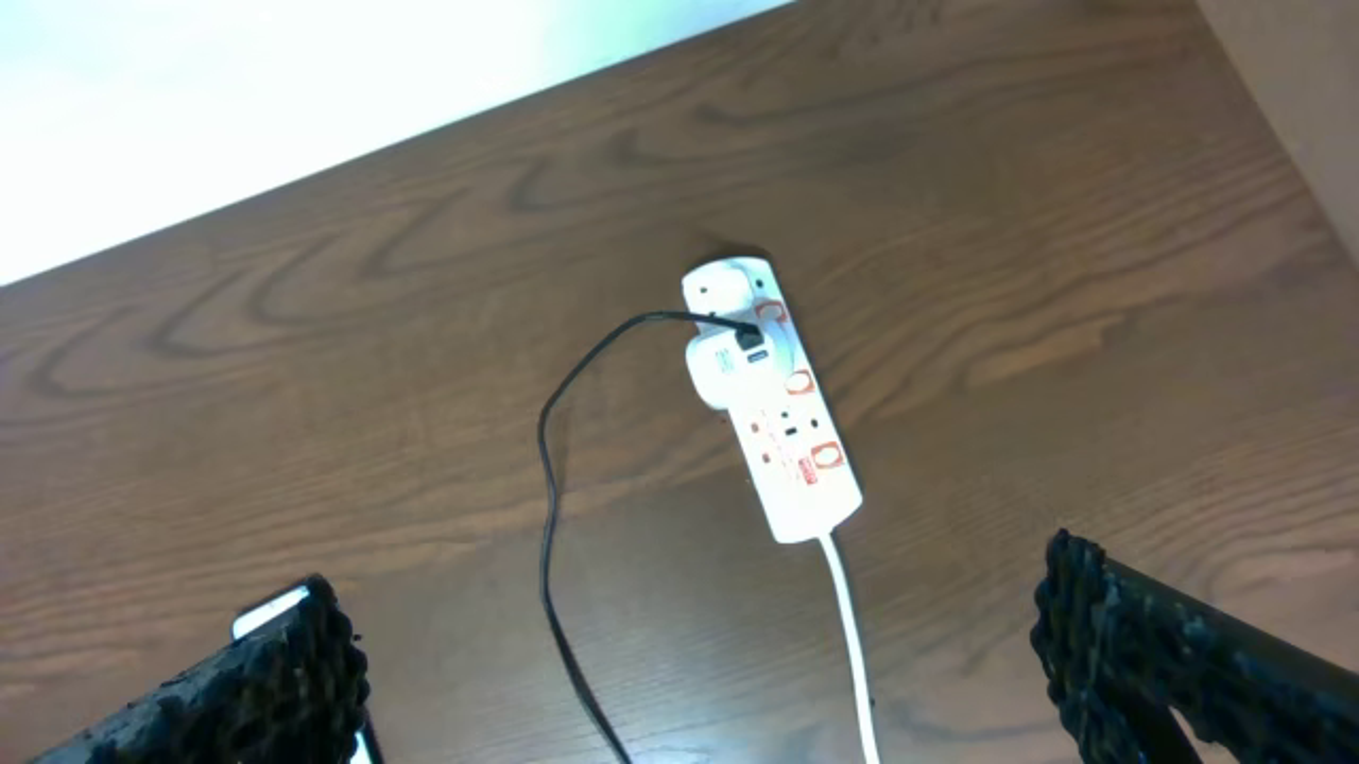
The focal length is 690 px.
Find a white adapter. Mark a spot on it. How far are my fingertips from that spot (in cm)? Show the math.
Where the fingertips would meet: pixel (671, 631), depth ≈ 9.5 cm
White adapter: pixel (752, 372), depth ≈ 45.3 cm
Ahead = object depth − fingertip depth = 45.3 − 9.5 = 35.8 cm
Right of the fingertips ≈ 5.2 cm
Down from the fingertips ≈ -3.9 cm
Distance = √(ahead² + right² + down²) = √(35.8² + 5.2² + (-3.9)²) = 36.4 cm
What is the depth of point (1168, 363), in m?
0.477
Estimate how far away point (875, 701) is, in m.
0.455
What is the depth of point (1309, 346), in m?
0.468
